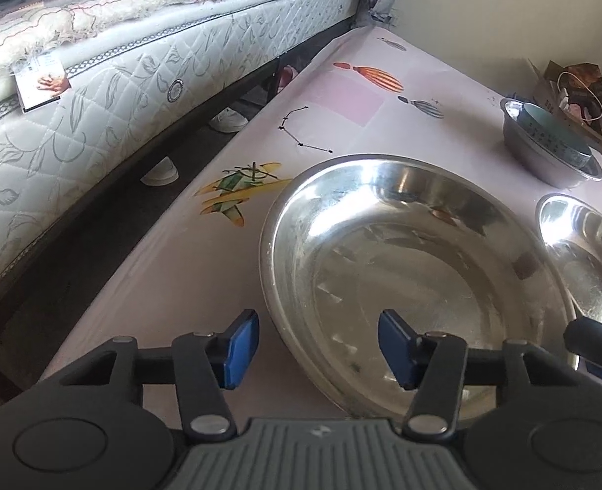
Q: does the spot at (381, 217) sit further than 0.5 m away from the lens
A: nope
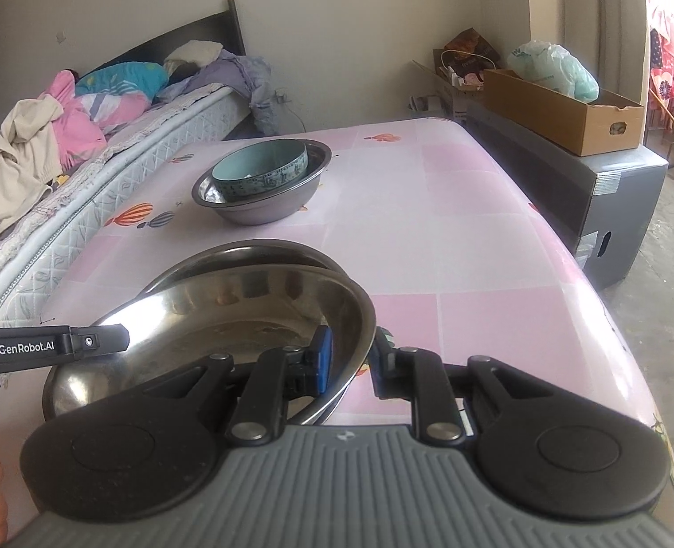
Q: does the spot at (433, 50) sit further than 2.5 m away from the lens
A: nope
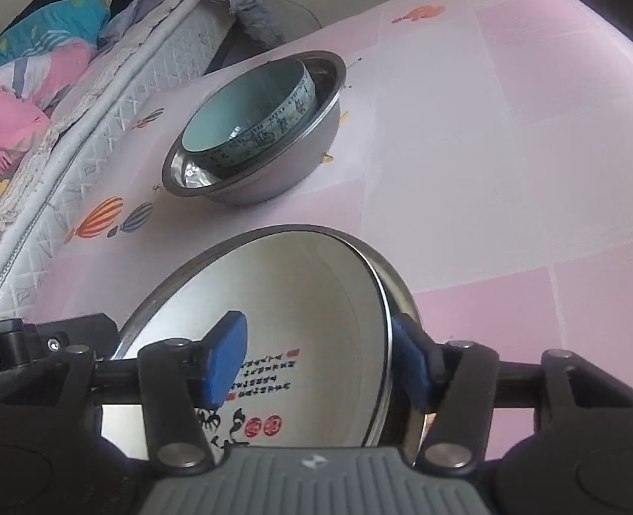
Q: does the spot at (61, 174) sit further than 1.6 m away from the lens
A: nope
